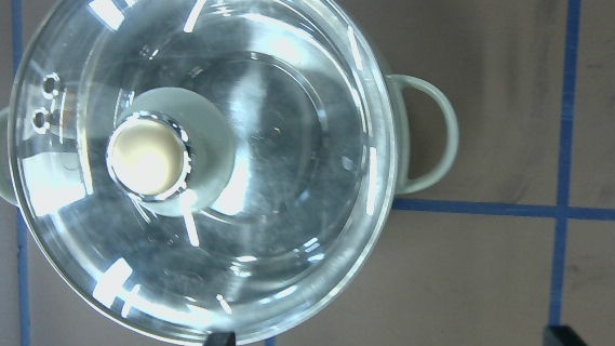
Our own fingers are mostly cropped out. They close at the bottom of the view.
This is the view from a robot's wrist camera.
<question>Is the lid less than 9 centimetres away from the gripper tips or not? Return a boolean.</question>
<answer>False</answer>
